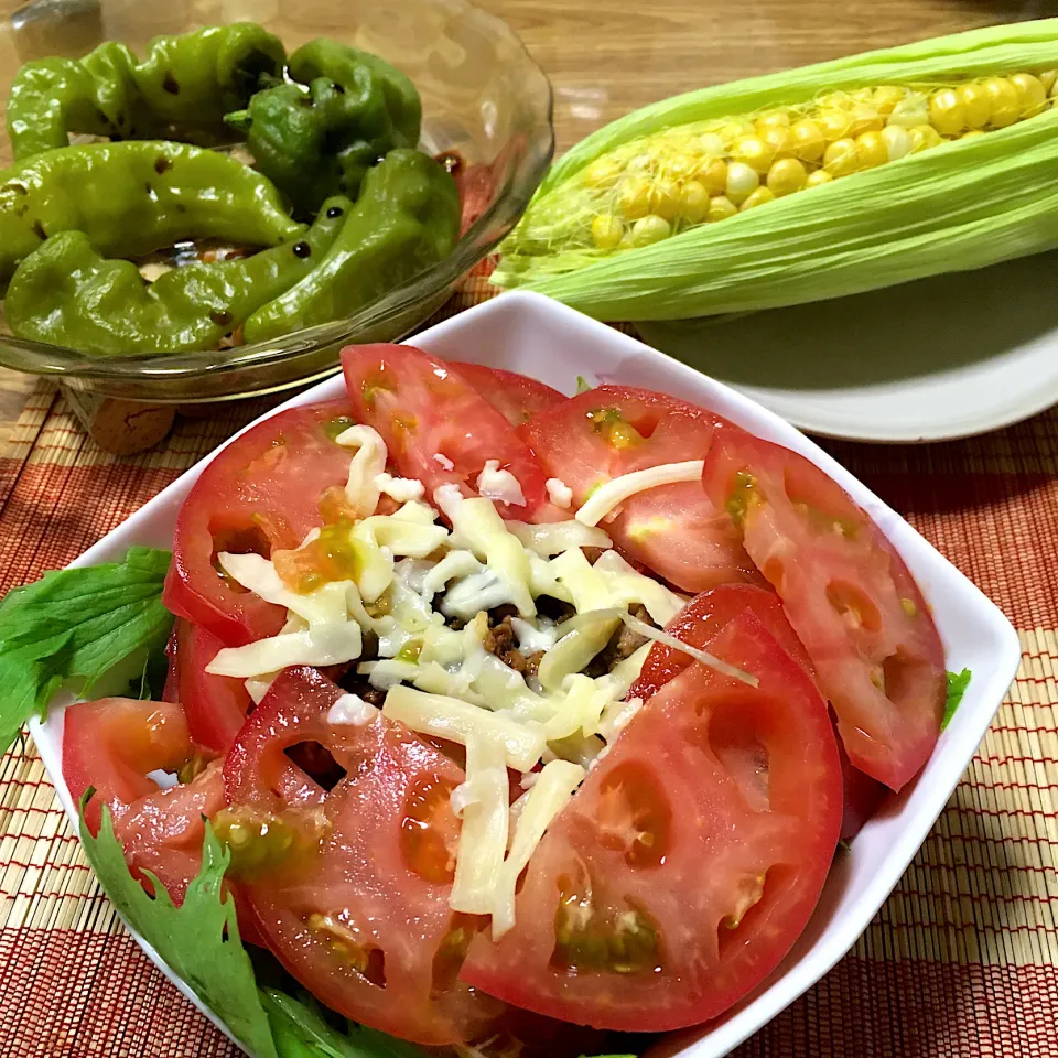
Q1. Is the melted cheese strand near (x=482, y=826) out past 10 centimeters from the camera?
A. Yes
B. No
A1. A. Yes

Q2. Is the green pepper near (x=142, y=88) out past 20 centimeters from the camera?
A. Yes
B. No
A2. A. Yes

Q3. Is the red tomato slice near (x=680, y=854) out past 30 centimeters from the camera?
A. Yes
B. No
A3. B. No

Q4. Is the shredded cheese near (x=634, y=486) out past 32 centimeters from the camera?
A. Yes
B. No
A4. B. No

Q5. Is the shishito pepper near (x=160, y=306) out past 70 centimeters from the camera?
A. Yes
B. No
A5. B. No

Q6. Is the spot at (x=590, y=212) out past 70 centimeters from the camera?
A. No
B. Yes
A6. A. No

